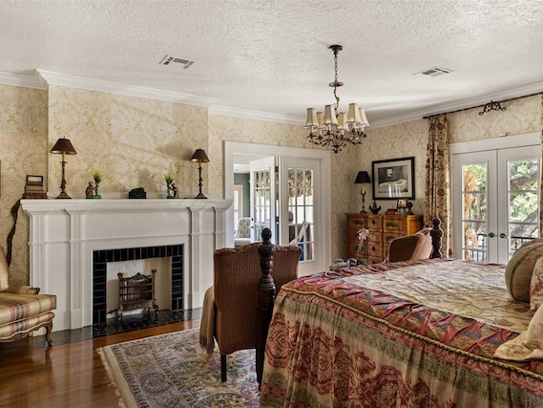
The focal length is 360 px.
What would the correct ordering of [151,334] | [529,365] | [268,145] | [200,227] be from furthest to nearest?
[268,145], [200,227], [151,334], [529,365]

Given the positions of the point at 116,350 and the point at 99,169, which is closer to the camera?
the point at 116,350

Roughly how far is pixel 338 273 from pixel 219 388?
1168 millimetres

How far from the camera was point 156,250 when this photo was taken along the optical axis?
14.2 ft

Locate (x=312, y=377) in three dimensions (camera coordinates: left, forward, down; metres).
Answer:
(-0.21, 1.88, 0.90)

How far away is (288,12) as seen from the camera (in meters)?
2.53

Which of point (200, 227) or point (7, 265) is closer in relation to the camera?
point (7, 265)

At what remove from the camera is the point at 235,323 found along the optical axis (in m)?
2.60

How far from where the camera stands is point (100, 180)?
4019mm

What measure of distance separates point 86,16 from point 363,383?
2902 mm

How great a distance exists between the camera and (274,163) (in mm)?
5785

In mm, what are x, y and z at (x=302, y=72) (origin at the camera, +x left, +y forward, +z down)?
(-312, 3704, -1343)

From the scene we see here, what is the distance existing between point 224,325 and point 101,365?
1.18 meters

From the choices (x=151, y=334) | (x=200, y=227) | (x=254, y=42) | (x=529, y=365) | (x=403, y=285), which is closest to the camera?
(x=529, y=365)

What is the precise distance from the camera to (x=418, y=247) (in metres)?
3.59

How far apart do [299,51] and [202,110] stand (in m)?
1.96

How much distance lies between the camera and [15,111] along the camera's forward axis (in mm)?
3827

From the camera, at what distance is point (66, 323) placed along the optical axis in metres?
3.80

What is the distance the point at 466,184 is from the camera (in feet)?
16.0

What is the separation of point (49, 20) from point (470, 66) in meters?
3.67

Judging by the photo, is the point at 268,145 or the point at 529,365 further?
the point at 268,145

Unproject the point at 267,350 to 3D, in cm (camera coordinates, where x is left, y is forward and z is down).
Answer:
(2, 218, 88)

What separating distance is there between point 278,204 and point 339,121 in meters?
2.75
